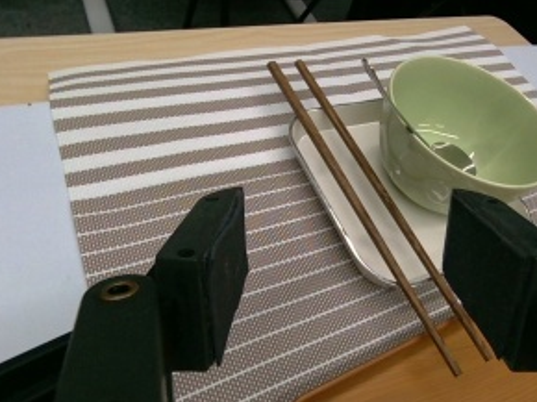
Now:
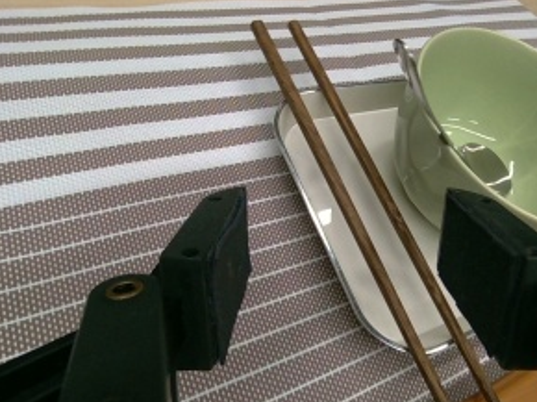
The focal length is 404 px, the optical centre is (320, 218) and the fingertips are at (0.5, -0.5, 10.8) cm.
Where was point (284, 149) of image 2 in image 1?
[298, 152]
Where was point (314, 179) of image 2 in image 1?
[322, 173]
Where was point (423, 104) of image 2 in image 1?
[394, 108]
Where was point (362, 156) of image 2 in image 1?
[357, 156]
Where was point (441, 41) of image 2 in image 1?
[406, 67]
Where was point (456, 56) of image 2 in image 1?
[420, 78]
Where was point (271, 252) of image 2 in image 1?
[291, 225]
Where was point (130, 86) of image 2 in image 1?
[181, 113]
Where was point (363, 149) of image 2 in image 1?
[358, 150]
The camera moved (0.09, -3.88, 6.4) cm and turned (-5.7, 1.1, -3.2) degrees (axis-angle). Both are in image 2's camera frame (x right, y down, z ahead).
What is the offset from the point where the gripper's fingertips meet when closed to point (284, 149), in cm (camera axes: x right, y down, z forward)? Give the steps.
In image 1: (298, 152)
Lens distortion: small
With the camera's turn undone = (298, 152) rotated by (5.7, -1.1, 3.2) degrees = (295, 108)
Shift in y = 108 − 149 = -41 px
Pixels from centre = 108 − 218 = -110 px
Depth = (focal length × move down − pixels from centre × move ahead) / shift = (404 × (-3.88) − (-110) × 6.4) / (-41) = (-1567.52 − (-704)) / (-41) = -863.52 / (-41) = 21.1 cm
Right of the camera = (x − centre x) × depth / focal length = (284 − 320) × 21.1 / 404 = -1.9 cm
Down from the camera = (y − centre y) × depth / focal length = (149 − 218) × 21.1 / 404 = -3.6 cm
From the fingertips = (right, down, depth) − fingertips = (-1.9, -3.6, 21.1) − (0.5, -0.5, 10.8) = (-2.4, -3.1, 10.3) cm
Between the fingers? no
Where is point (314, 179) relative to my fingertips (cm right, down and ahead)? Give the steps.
In image 1: (322, 173)
Lens distortion: small
With the camera's turn undone = (322, 173) rotated by (5.7, -1.1, 3.2) degrees = (318, 132)
Shift in y = 132 − 179 = -47 px
Pixels from centre = 132 − 218 = -86 px
Depth = (focal length × move down − pixels from centre × move ahead) / shift = (404 × (-3.88) − (-86) × 6.4) / (-47) = (-1567.52 − (-550.4)) / (-47) = -1017.12 / (-47) = 21.6 cm
Right of the camera = (x − centre x) × depth / focal length = (314 − 320) × 21.6 / 404 = -0.3 cm
Down from the camera = (y − centre y) × depth / focal length = (179 − 218) × 21.6 / 404 = -2.1 cm
From the fingertips = (right, down, depth) − fingertips = (-0.3, -2.1, 21.6) − (0.5, -0.5, 10.8) = (-0.8, -1.6, 10.8) cm
Between the fingers? no
